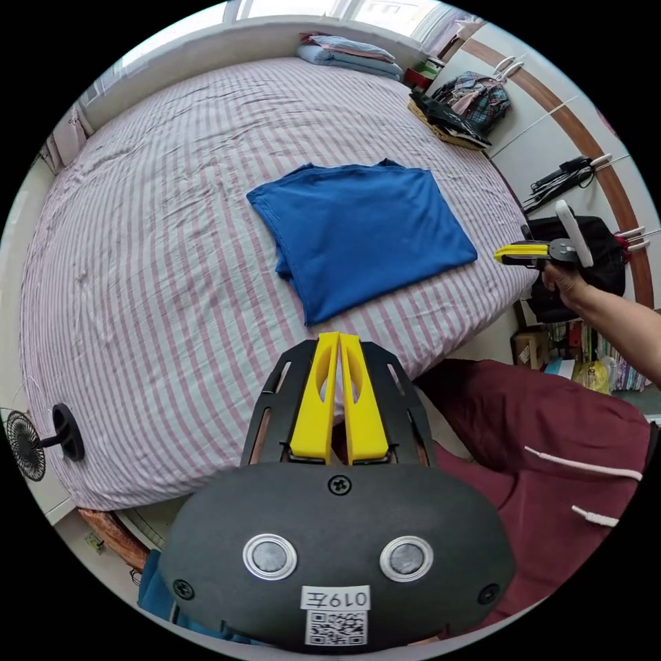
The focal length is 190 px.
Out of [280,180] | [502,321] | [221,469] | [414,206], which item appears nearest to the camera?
[221,469]

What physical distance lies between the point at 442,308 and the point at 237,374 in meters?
0.487

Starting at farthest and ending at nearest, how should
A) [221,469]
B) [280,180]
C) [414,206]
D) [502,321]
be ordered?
1. [502,321]
2. [414,206]
3. [280,180]
4. [221,469]

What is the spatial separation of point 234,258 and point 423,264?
1.438 ft

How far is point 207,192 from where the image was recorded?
344 millimetres

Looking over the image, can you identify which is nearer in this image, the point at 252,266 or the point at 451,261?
the point at 252,266

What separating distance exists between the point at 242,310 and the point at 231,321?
1.23 inches

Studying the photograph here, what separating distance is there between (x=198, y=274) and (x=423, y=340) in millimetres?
512

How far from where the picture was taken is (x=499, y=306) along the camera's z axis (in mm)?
498

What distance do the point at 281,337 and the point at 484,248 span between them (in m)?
0.705

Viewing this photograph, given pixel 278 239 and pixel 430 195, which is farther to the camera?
pixel 430 195

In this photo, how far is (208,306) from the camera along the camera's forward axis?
1.123 ft

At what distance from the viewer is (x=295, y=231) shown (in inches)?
14.77

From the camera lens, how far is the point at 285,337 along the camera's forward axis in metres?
0.369

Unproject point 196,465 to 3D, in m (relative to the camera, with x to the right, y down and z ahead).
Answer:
(-0.296, 0.282, 0.299)

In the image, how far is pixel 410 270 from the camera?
424 millimetres

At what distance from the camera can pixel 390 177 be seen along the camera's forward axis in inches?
17.32

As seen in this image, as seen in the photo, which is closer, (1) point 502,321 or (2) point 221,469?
(2) point 221,469

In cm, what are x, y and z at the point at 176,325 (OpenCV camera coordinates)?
(-32.2, -2.0, 32.2)

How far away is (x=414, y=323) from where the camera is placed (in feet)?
1.365

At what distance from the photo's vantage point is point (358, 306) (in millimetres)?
397

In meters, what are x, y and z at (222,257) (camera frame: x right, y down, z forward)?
(-0.230, -0.161, 0.348)

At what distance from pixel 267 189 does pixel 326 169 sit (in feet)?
0.547
